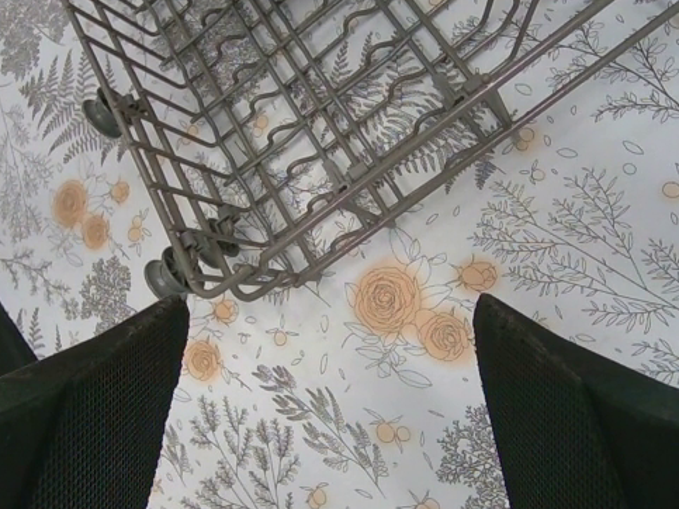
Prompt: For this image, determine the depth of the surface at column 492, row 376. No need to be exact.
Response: Approximately 5in

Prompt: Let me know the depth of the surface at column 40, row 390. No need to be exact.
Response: Approximately 3in

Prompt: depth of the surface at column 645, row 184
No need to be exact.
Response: Approximately 11in

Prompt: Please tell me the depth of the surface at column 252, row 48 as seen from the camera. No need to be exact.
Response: Approximately 15in

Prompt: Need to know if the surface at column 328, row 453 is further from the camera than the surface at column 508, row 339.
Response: Yes

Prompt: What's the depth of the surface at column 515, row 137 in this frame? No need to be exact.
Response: Approximately 12in

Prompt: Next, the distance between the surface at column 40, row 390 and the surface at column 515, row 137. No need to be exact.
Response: Approximately 11in

